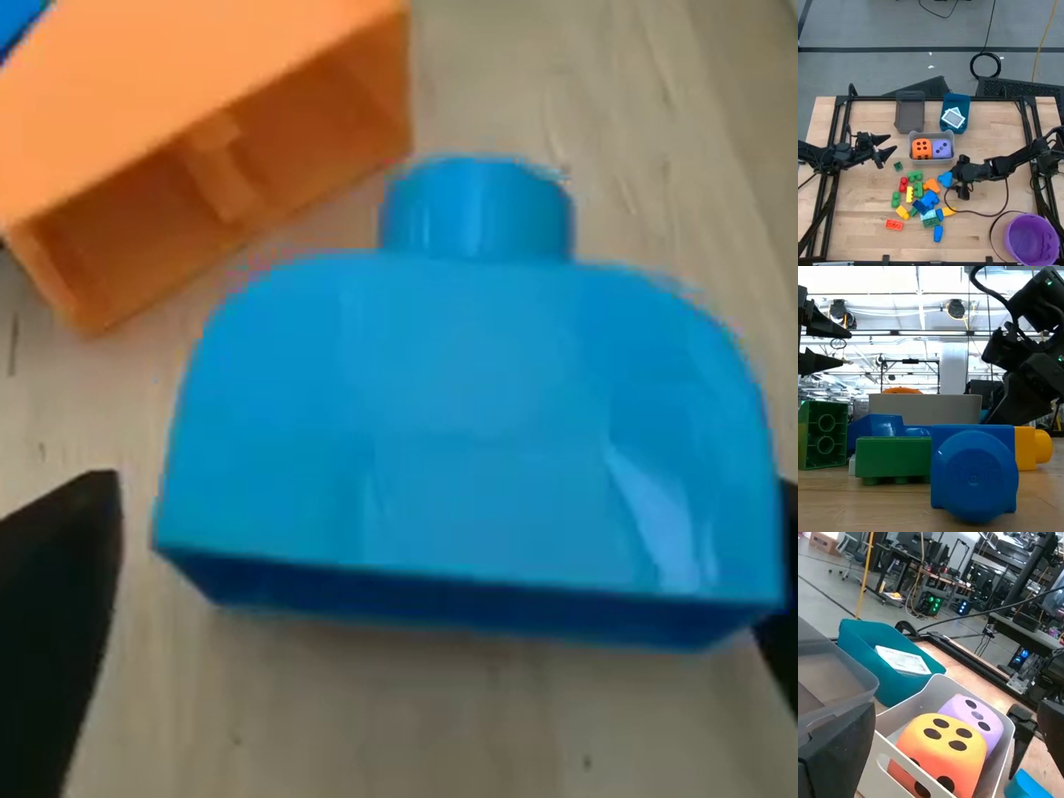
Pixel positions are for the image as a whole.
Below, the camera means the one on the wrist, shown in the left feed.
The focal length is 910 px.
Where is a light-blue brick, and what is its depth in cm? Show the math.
Pixel: (466, 432)
Edge pixels: (188, 365), (768, 423)
Size in the image = sqrt((768 - 188)^2 + (423 - 365)^2) = 583 px
Real size: about 5.7 cm
Depth = focal length * real size / size in the image = 910 * 5.7 / 583 = 8.9 cm
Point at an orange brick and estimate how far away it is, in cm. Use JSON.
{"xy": [187, 97], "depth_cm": 11.9}
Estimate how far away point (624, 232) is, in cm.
14.1
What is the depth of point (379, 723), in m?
0.11
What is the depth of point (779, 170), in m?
0.14
